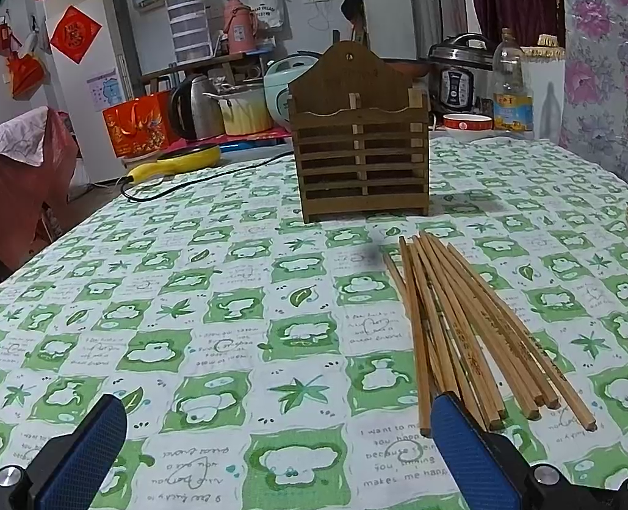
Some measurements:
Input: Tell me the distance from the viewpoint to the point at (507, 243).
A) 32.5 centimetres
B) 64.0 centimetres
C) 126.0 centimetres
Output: A
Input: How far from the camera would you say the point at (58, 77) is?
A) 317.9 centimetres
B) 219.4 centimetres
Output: B
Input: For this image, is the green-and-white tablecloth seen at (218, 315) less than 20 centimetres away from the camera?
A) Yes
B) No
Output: B
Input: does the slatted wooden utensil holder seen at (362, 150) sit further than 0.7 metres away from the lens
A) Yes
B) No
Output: B
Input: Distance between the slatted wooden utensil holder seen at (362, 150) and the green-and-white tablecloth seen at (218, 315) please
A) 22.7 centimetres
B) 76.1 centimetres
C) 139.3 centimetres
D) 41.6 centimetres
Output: A
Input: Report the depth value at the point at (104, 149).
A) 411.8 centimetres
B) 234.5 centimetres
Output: B
